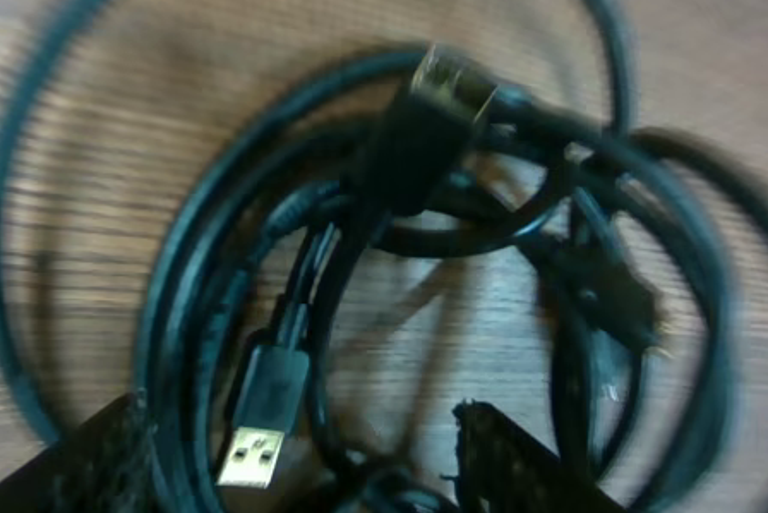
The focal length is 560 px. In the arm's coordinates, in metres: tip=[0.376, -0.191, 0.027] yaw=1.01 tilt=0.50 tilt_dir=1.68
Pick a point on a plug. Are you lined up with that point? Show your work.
Plug: at (271, 390)
Where the gripper would land: (266, 377)
Offset right in the picture ≈ 0.001 m
Offset up in the picture ≈ -0.003 m
Picture right, in the arm's axes = (cos(yaw), sin(yaw)) = (cos(1.01), sin(1.01)) = (0.532, 0.847)
Picture up, in the arm's axes = (-sin(yaw), cos(yaw)) = (-0.847, 0.532)
Move = offset right × picture right + offset up × picture up = 0.001 × (0.532, 0.847) + (-0.003) × (-0.847, 0.532) = (0.003, -0.001) m
New position = tip + move = (0.376, -0.191) + (0.003, -0.001) = (0.379, -0.192) m
Length of the move = √(0.003² + (-0.001)²) = 0.003 m
Lined up (within 0.02 m)? 0.003 < 0.02, so yes
